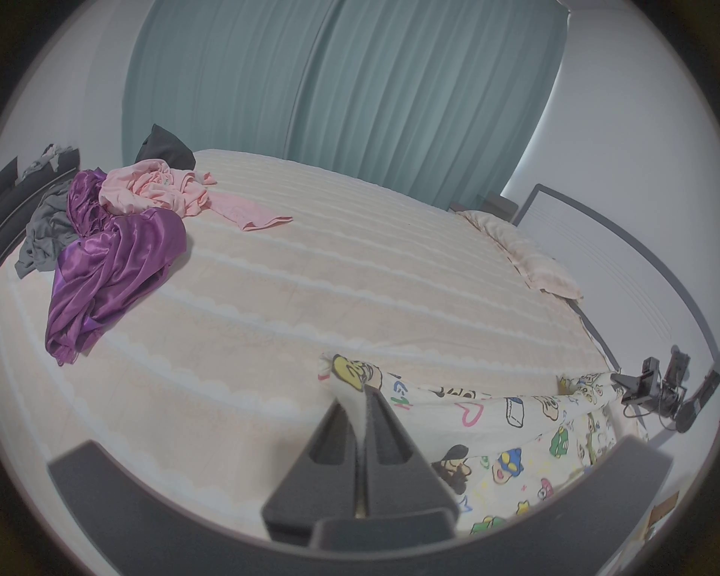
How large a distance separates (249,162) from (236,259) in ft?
2.363

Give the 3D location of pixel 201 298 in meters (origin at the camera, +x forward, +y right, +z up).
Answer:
(0.174, -0.169, -0.011)

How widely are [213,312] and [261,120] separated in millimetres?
1381

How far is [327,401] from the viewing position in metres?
0.145

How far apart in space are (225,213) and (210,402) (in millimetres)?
321

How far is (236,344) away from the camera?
15.5cm

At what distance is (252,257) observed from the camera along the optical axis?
0.246m

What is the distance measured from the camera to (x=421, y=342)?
222mm

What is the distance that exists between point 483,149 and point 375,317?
158.4 cm

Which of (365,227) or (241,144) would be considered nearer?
(365,227)

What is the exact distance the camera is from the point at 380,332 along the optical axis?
216 millimetres

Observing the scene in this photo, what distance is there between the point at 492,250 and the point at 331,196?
66.8 centimetres

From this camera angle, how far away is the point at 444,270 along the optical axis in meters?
0.392

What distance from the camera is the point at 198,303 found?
0.553 feet

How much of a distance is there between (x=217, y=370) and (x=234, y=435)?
0.055m

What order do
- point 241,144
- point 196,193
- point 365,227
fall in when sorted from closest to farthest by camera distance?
1. point 196,193
2. point 365,227
3. point 241,144

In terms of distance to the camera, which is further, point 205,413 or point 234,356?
point 234,356

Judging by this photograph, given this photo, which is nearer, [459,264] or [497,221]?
[459,264]

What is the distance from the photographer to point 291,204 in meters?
0.417

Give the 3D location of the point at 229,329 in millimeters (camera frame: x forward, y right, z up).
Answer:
(163, -124, -39)

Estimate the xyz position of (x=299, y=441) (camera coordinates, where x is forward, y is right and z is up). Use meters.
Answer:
(0.115, -0.043, -0.111)

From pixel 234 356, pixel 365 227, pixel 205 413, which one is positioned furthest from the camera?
pixel 365 227

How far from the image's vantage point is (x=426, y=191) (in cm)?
126.8
